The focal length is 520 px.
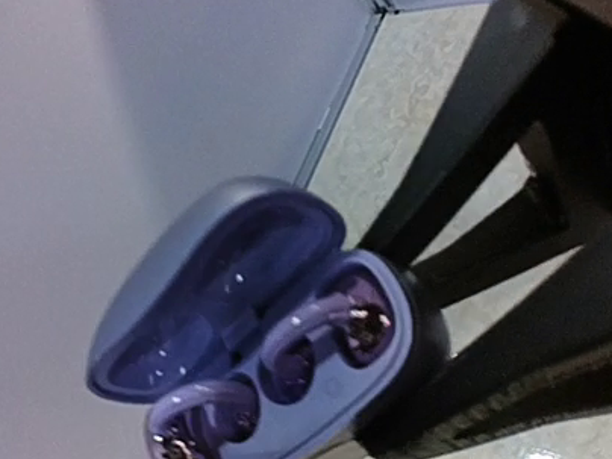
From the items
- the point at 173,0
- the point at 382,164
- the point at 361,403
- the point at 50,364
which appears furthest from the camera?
the point at 382,164

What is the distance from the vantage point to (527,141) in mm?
102

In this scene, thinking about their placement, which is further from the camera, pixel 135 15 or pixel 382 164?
pixel 382 164

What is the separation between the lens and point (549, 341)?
0.066 m

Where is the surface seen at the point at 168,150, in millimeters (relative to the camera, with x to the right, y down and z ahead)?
(-173, -100, 633)

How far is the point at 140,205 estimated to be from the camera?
613 millimetres

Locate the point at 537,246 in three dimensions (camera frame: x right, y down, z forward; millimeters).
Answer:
(55, 4, 114)

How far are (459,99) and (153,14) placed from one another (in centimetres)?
59.5

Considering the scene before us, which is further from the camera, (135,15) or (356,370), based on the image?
(135,15)

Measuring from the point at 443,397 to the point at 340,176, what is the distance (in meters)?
0.669

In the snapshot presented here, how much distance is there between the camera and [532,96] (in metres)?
0.084

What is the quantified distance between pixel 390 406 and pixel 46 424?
602 millimetres

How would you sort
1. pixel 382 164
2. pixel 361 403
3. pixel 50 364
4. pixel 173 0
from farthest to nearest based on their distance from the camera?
pixel 382 164 → pixel 173 0 → pixel 50 364 → pixel 361 403

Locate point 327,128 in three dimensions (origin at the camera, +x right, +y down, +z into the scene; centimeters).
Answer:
(3.5, -16.0, 80.6)

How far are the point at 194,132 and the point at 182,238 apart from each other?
59.9cm

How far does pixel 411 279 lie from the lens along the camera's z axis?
88 millimetres

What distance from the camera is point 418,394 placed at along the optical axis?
0.081m

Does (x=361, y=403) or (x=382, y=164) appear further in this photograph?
(x=382, y=164)

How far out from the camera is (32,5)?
1.561 ft

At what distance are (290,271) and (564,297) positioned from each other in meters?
0.046

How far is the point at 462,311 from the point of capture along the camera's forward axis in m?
0.540

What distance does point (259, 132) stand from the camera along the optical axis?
74.0 cm

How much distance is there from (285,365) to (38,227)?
52.3cm
